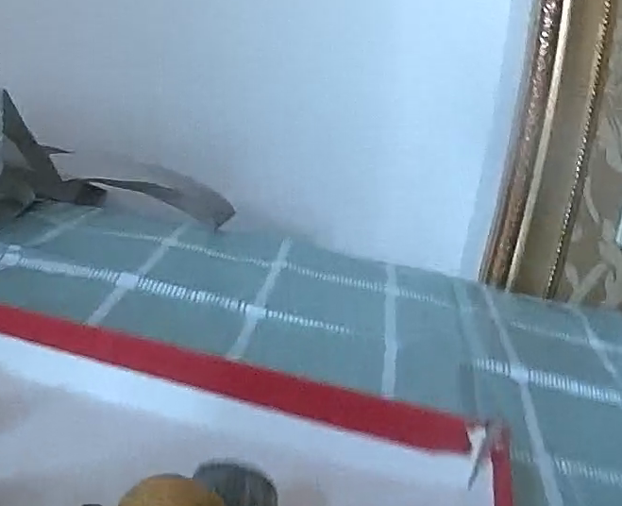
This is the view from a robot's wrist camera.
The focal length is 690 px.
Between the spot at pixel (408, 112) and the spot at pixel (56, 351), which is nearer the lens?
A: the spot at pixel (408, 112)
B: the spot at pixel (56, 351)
B
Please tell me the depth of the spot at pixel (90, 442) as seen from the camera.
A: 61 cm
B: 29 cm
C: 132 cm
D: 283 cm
B
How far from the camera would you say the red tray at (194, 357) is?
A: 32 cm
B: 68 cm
A
